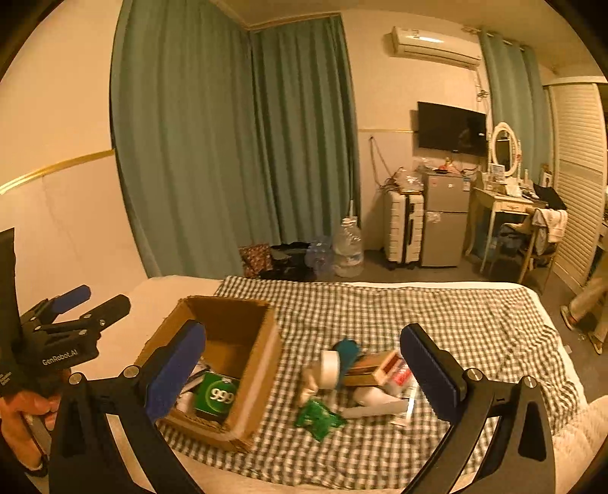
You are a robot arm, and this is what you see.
Question: In the actual world, the red-ended carton at (374,371) is how far from point (200,154)? Tell me briefly.
Answer: The estimated distance from point (200,154) to the red-ended carton at (374,371) is 139.0 cm.

Question: What is the depth value of the red-ended carton at (374,371)? Tell me briefly.
Answer: The z-distance from the camera to the red-ended carton at (374,371) is 34.9 cm.

Question: Compute the depth of point (402,221) in camera coordinates. Tell me briefly.
Answer: Point (402,221) has a depth from the camera of 169.1 cm.

Question: Quick one: depth of point (477,297)? Tell me briefly.
Answer: From where the picture was taken, point (477,297) is about 54.4 cm away.

Question: Hey, which is nearer the camera, point (154,175) or point (301,330)? Tell me briefly.
Answer: Of the two, point (154,175) and point (301,330), the one nearest the camera is point (301,330).

Question: quick check: point (222,177) or point (372,295) closer to cam? Tell me briefly.
Answer: Comparing point (222,177) with point (372,295), the nearer to the camera is point (372,295).

Question: Determine the distance from point (222,177) to point (477,297). Tell me briefly.
Answer: Point (222,177) and point (477,297) sit about 156.2 cm from each other.

